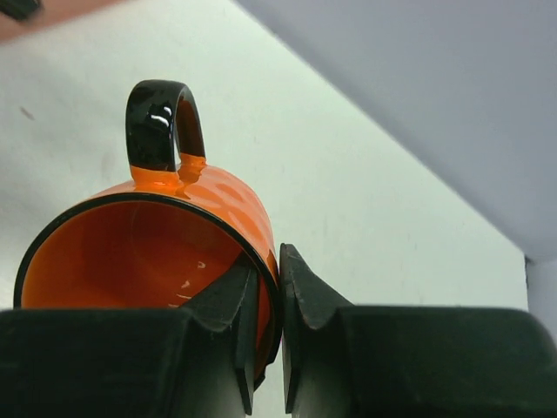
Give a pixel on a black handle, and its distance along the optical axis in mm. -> x=161, y=122, 104 mm
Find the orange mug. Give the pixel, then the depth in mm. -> x=157, y=252, 183 mm
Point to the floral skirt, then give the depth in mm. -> I don't see the floral skirt anywhere in the frame.
